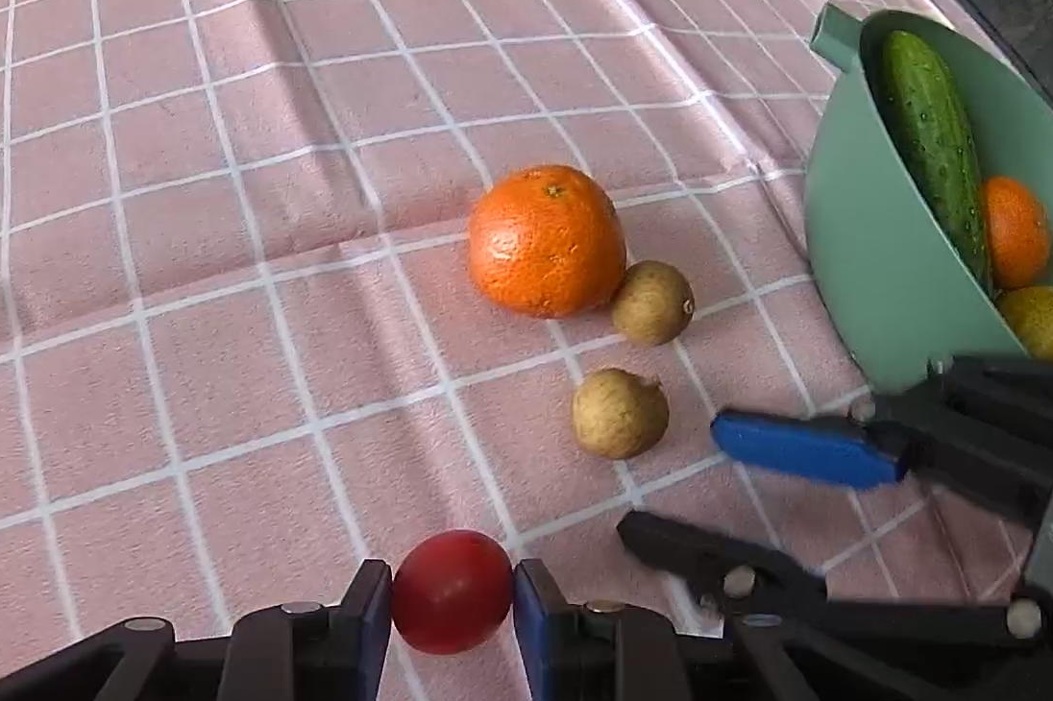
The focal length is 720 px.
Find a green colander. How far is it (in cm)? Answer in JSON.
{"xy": [901, 297], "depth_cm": 18.2}
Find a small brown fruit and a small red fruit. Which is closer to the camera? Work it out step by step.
Small brown fruit: at (619, 410), depth ≈ 18.3 cm
Small red fruit: at (453, 579), depth ≈ 14.8 cm
Compare the depths: 14.8 < 18.3
Answer: small red fruit
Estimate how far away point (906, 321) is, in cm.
18.5
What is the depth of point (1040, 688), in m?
0.085
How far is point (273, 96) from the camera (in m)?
0.228
